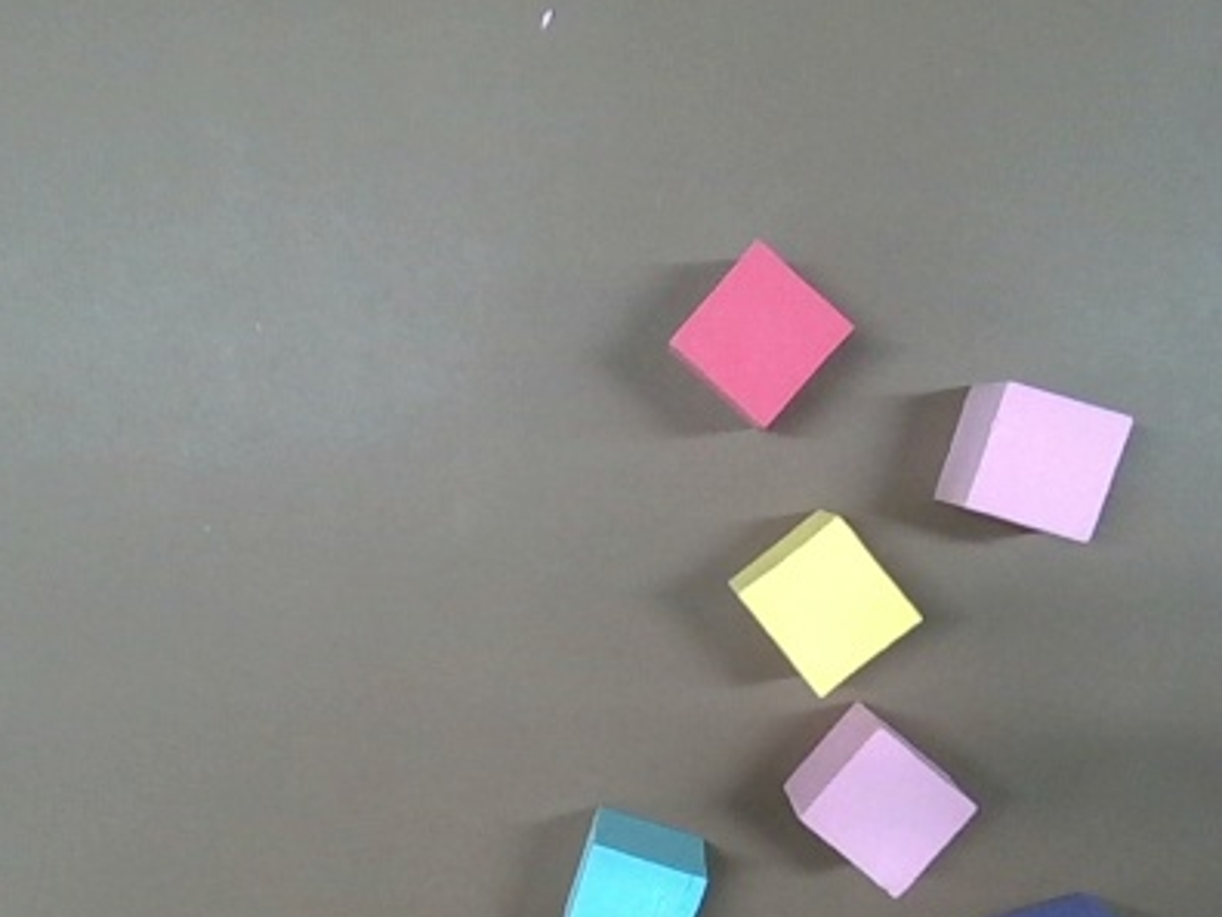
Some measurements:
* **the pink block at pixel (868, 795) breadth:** 79 mm
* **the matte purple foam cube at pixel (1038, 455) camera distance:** 541 mm
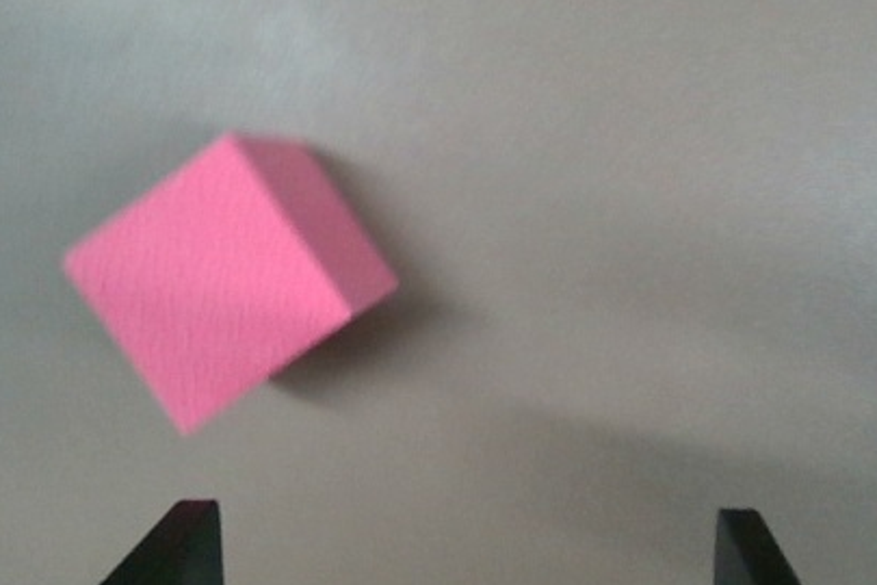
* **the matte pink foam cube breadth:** 80 mm
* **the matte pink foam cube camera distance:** 228 mm
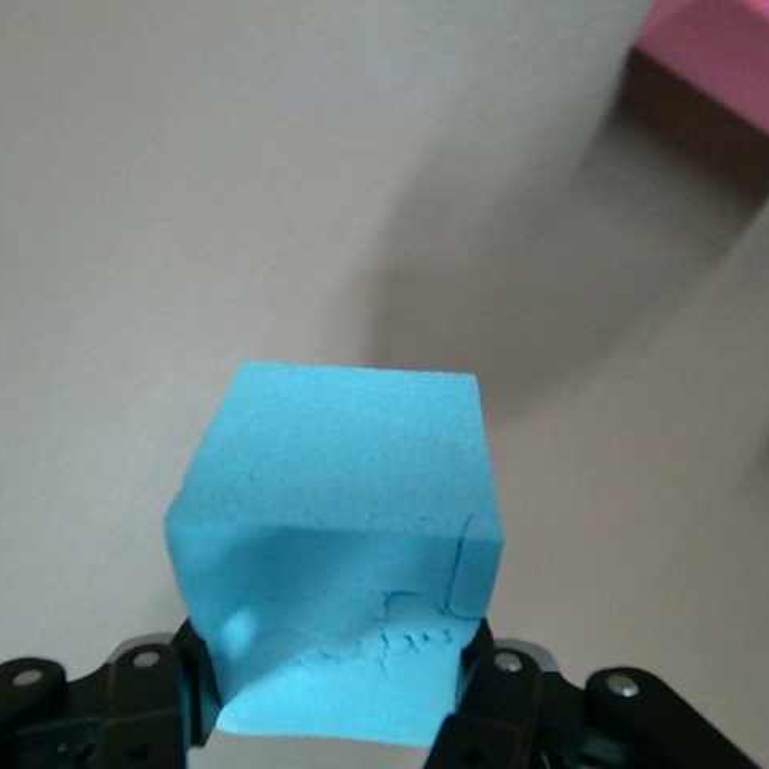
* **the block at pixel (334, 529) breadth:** 57 mm
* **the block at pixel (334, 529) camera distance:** 105 mm
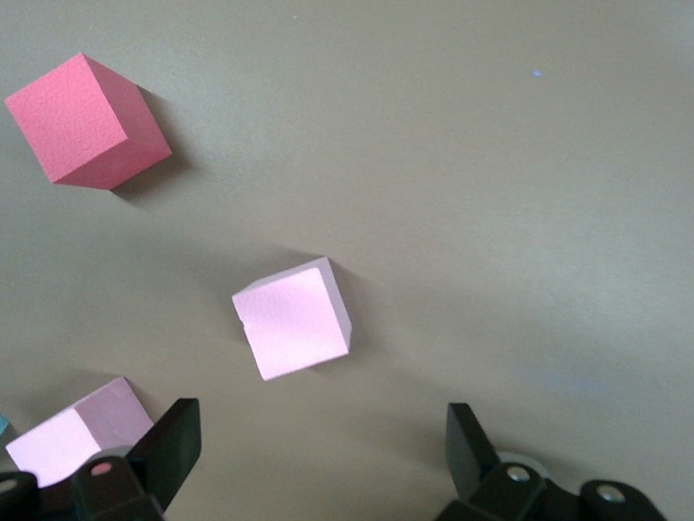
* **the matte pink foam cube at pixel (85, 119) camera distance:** 265 mm
